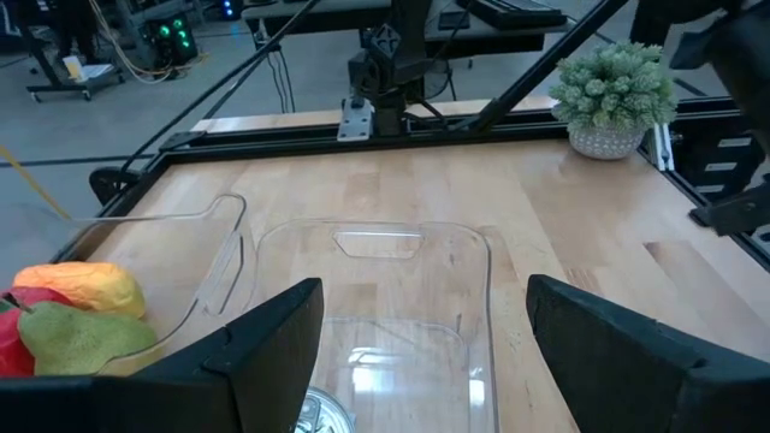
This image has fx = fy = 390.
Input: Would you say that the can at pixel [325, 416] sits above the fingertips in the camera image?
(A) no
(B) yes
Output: (A) no
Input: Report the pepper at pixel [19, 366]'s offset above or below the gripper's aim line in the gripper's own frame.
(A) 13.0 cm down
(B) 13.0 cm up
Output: (A) 13.0 cm down
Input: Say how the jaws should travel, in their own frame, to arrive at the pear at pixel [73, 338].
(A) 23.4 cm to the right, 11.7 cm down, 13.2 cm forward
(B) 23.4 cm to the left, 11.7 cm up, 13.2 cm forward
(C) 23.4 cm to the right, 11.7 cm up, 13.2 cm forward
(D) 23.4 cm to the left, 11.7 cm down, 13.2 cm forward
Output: (D) 23.4 cm to the left, 11.7 cm down, 13.2 cm forward
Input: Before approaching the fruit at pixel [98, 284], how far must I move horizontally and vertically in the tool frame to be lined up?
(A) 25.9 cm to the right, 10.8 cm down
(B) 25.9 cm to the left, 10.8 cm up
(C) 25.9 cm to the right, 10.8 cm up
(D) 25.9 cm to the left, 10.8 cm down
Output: (D) 25.9 cm to the left, 10.8 cm down
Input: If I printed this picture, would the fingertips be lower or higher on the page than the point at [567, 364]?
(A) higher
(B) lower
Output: (A) higher
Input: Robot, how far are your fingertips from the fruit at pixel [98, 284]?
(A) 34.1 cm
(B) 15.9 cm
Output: (A) 34.1 cm
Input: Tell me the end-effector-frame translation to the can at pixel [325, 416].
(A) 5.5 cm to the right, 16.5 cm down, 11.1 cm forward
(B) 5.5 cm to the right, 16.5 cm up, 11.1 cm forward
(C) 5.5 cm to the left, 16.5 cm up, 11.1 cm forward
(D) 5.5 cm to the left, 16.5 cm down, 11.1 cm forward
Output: (D) 5.5 cm to the left, 16.5 cm down, 11.1 cm forward
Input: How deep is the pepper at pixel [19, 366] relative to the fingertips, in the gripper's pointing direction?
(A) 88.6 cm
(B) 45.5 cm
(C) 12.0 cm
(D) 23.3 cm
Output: (C) 12.0 cm
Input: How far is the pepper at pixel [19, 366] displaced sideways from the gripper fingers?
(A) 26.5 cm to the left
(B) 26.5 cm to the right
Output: (A) 26.5 cm to the left
